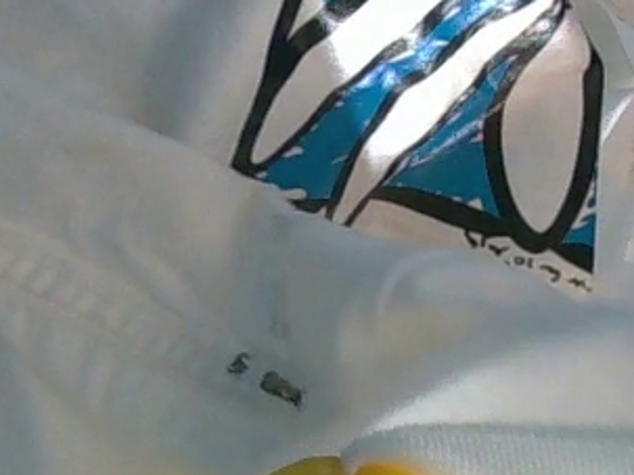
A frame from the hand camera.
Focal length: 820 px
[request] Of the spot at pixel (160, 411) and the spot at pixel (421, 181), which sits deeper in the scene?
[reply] spot at pixel (421, 181)
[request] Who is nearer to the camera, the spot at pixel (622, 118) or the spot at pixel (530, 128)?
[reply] spot at pixel (530, 128)
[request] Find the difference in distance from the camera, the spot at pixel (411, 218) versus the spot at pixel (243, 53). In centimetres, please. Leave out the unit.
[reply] 8.7
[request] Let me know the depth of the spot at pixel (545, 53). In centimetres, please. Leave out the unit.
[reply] 24.6
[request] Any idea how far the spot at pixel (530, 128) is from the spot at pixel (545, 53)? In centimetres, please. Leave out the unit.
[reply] 2.9
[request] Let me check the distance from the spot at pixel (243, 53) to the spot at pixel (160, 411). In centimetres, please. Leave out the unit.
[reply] 8.4
